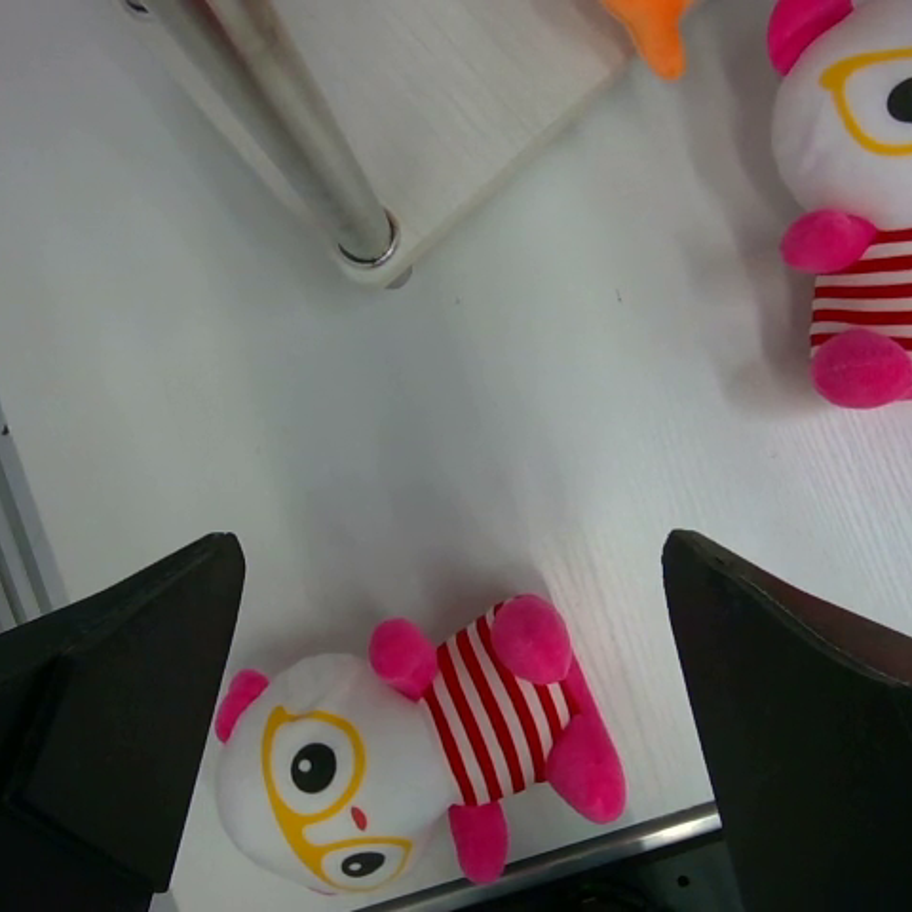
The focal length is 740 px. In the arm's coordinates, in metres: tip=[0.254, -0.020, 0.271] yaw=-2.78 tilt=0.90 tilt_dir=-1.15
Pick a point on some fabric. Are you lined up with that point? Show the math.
Fabric: at (496, 721)
Spot straight below the gripper: (494, 507)
Error right in the picture ~ 0.002 m
Error up in the picture ~ -0.096 m
Picture right, in the arm's axes = (cos(yaw), sin(yaw)) = (cos(-2.78), sin(-2.78)) = (-0.935, -0.354)
Picture up, in the arm's axes = (-sin(yaw), cos(yaw)) = (0.354, -0.935)
Move = error right * picture right + error up * picture up = 0.002 * (-0.935, -0.354) + (-0.096) * (0.354, -0.935) = (-0.036, 0.089) m
Goal = tip + move = (0.254, -0.020) + (-0.036, 0.089) = (0.218, 0.069) m
Length of the move = sqrt((-0.036)**2 + 0.089**2) = 0.096 m
Lined up (within 0.02 m)? 0.096 >= 0.02, so no
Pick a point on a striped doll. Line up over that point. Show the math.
Striped doll: at (348, 755)
Spot straight below the gripper: (494, 507)
Error right in the picture ~ -0.062 m
Error up in the picture ~ -0.106 m
Picture right, in the arm's axes = (cos(yaw), sin(yaw)) = (cos(-2.78), sin(-2.78)) = (-0.935, -0.354)
Picture up, in the arm's axes = (-sin(yaw), cos(yaw)) = (0.354, -0.935)
Move = error right * picture right + error up * picture up = -0.062 * (-0.935, -0.354) + (-0.106) * (0.354, -0.935) = (0.020, 0.121) m
Goal = tip + move = (0.254, -0.020) + (0.020, 0.121) = (0.274, 0.101) m
Length of the move = sqrt(0.020**2 + 0.121**2) = 0.123 m
Lined up before moving (within 0.02 m)? 0.123 >= 0.02, so no
